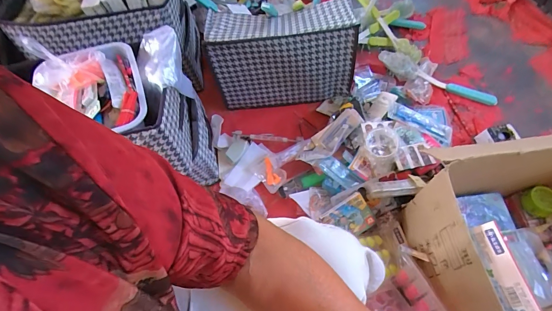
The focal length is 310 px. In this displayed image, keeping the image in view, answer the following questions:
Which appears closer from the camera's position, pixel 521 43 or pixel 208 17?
pixel 208 17

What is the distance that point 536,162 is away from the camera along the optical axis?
0.59 metres

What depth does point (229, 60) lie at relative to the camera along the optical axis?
0.83 metres

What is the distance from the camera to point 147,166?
208 millimetres

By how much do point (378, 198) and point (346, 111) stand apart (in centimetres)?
25.8

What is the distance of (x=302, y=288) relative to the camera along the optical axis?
10.84 inches

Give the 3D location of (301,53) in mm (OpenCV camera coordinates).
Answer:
(71, -276, 822)

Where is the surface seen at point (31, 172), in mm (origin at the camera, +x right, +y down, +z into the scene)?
(-109, 8, 143)

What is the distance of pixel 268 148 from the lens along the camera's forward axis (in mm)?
946

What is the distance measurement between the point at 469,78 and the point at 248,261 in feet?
3.46

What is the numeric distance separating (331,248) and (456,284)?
0.36 m

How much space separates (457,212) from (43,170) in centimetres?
57.7

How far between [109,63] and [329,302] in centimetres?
72.9

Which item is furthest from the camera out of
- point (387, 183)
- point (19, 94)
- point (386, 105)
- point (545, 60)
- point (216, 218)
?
point (545, 60)

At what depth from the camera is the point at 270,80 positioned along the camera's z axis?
0.90 meters

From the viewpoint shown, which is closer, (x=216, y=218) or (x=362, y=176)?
(x=216, y=218)

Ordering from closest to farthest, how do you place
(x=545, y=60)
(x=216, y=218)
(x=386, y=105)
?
(x=216, y=218) → (x=386, y=105) → (x=545, y=60)

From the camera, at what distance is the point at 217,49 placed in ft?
2.63

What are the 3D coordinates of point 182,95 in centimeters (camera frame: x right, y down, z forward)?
(-22.9, -14.9, 76.7)

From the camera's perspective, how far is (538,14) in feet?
3.58

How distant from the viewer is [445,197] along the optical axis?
0.55m

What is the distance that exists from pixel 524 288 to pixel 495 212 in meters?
0.26

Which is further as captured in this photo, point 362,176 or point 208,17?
point 208,17
